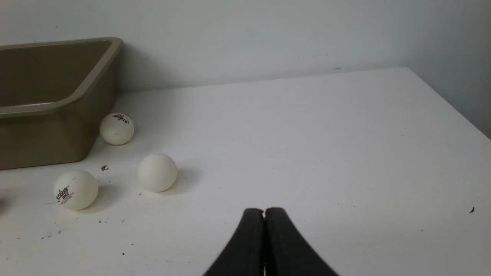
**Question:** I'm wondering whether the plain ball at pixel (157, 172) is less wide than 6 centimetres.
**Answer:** Yes.

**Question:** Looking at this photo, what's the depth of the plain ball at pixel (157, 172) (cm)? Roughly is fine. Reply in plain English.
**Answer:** Looking through the camera, the plain ball at pixel (157, 172) is about 34 centimetres away.

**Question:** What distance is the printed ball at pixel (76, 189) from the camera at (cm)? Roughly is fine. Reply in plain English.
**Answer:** Measured from the camera, the printed ball at pixel (76, 189) is 33 centimetres away.

